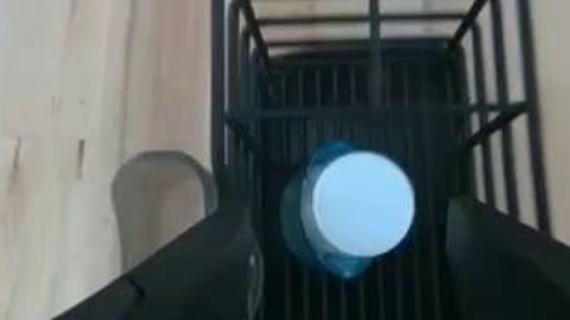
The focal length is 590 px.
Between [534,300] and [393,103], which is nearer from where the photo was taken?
[534,300]

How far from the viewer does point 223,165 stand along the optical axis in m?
0.137

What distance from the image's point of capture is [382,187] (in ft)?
0.443

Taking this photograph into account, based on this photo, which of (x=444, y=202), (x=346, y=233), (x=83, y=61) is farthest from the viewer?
(x=83, y=61)

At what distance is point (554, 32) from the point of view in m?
0.234

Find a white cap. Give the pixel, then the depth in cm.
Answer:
(364, 202), 13.5 cm

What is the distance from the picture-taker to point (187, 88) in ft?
0.795

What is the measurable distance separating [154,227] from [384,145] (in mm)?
113

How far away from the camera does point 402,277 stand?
22.2cm

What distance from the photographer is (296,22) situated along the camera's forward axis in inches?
9.14

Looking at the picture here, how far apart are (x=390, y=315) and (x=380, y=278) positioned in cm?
1.3

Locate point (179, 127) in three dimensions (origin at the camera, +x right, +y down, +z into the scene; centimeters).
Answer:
(-4.2, -1.4, 24.0)

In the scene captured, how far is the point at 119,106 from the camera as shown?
243 millimetres

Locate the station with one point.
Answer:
(371, 22)

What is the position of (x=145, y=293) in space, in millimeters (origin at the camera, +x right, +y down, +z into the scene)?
(-16, 15, 70)

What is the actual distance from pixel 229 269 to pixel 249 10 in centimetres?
9.6

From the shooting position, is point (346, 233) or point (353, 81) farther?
point (353, 81)

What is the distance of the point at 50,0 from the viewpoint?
252 millimetres

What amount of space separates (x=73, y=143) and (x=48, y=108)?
0.019m
